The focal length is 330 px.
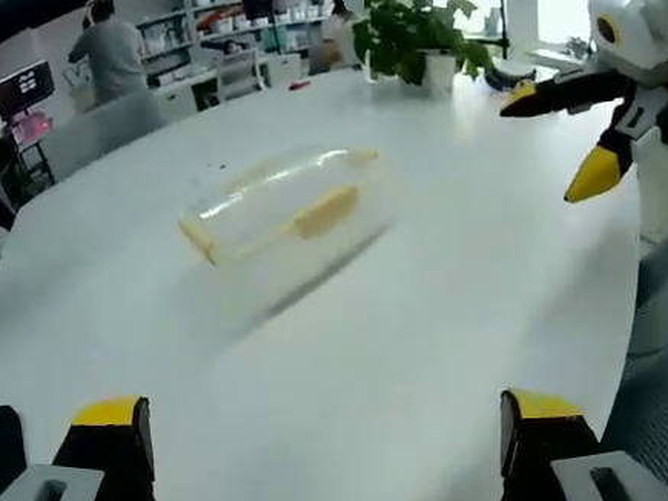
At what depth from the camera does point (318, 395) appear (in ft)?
0.653

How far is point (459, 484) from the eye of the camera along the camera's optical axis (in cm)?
13.8

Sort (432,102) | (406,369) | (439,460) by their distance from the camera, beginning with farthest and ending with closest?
(432,102) > (406,369) > (439,460)

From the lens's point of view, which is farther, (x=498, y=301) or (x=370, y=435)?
(x=498, y=301)

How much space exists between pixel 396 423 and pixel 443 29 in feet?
2.616

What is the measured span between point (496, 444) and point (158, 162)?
0.753 metres

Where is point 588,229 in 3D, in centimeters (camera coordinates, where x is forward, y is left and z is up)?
(28.6, -29.0, 2.3)

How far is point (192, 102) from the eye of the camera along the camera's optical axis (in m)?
2.512

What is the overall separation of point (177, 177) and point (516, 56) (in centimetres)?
569.3

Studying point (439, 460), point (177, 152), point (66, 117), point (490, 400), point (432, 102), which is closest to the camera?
point (439, 460)

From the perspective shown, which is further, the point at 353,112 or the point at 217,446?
the point at 353,112

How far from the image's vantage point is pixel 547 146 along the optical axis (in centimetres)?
46.8

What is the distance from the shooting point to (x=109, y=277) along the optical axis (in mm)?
327

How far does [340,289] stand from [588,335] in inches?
8.49

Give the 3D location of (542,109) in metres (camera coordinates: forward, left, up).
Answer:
(0.242, -0.200, 0.133)

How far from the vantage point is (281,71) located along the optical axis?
2.830 meters

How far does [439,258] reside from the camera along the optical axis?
0.942 ft

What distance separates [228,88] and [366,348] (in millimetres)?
3064

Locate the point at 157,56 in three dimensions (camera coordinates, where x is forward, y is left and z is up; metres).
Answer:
(3.615, 2.559, 2.840)

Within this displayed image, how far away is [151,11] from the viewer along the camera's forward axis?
318.5 cm

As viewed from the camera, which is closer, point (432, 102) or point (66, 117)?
point (432, 102)

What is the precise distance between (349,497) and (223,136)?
0.728 m

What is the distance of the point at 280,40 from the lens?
342.1cm
